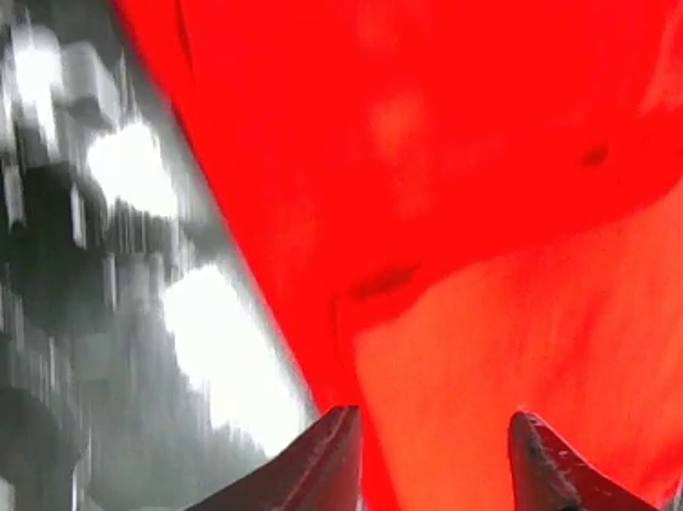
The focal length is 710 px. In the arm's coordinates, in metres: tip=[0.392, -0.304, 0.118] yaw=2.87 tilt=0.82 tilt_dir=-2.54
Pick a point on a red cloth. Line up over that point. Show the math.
Red cloth: at (474, 119)
Spot straight below the gripper: (254, 324)
Offset right in the picture ~ 0.080 m
Offset up in the picture ~ 0.066 m
Picture right, in the arm's axes = (cos(yaw), sin(yaw)) = (cos(2.87), sin(2.87)) = (-0.963, 0.268)
Picture up, in the arm's axes = (-sin(yaw), cos(yaw)) = (-0.268, -0.963)
Move = offset right * picture right + offset up * picture up = 0.080 * (-0.963, 0.268) + 0.066 * (-0.268, -0.963) = (-0.095, -0.042) m
New position = tip + move = (0.392, -0.304) + (-0.095, -0.042) = (0.297, -0.346) m
Length of the move = sqrt((-0.095)**2 + (-0.042)**2) = 0.104 m
Already lined up (within 0.02 m)? 0.104 >= 0.02, so no
